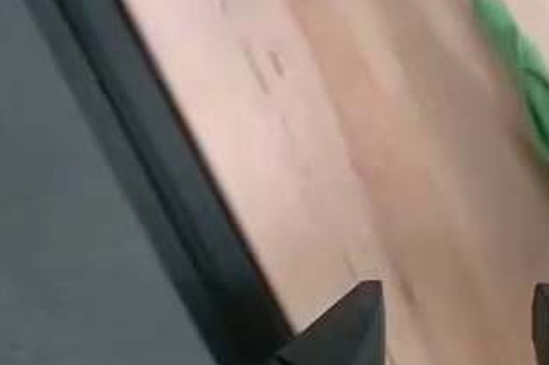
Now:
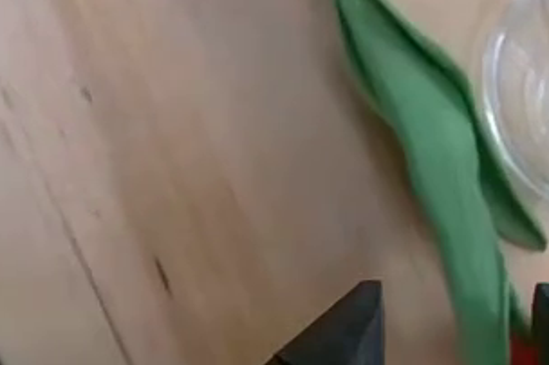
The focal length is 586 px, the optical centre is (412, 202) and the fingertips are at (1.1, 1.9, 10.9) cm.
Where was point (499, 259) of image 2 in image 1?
out of view
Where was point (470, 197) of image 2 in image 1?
out of view
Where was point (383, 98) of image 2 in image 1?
out of view
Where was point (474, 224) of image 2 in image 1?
out of view
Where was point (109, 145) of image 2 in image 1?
[371, 202]
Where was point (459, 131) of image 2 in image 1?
out of view
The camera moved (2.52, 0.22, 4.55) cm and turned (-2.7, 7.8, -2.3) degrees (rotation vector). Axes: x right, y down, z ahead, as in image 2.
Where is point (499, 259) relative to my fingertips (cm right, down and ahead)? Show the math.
Match in image 1: out of view, so can't triangulate
Estimated depth: about 12.6 cm
Right of the camera = (x - centre x) * depth / focal length = (499 - 412) * 12.6 / 586 = 1.9 cm
Down from the camera = (y - centre y) * depth / focal length = (259 - 202) * 12.6 / 586 = 1.2 cm
From the fingertips = (right, down, depth) - fingertips = (1.9, 1.2, 12.6) - (1.1, 1.9, 10.9) = (0.8, -0.7, 1.7) cm
Between the fingers? no
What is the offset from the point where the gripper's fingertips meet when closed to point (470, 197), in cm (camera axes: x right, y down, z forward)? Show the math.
Match in image 1: out of view, so can't triangulate
Estimated depth: about 12.4 cm
Right of the camera = (x - centre x) * depth / focal length = (470 - 412) * 12.4 / 586 = 1.2 cm
Down from the camera = (y - centre y) * depth / focal length = (197 - 202) * 12.4 / 586 = -0.1 cm
From the fingertips = (right, down, depth) - fingertips = (1.2, -0.1, 12.4) - (1.1, 1.9, 10.9) = (0.1, -2.0, 1.5) cm
Between the fingers? no
